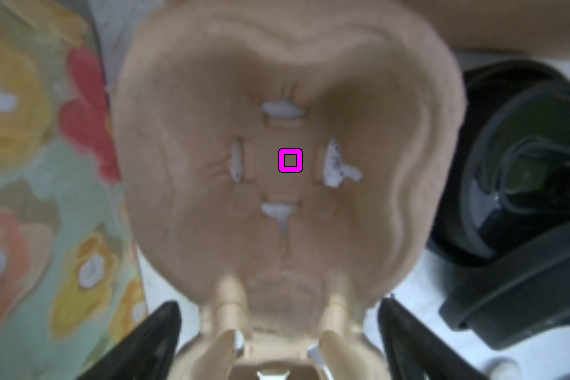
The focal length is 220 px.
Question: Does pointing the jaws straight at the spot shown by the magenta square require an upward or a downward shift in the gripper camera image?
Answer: up

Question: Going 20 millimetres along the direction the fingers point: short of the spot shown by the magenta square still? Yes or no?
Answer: yes

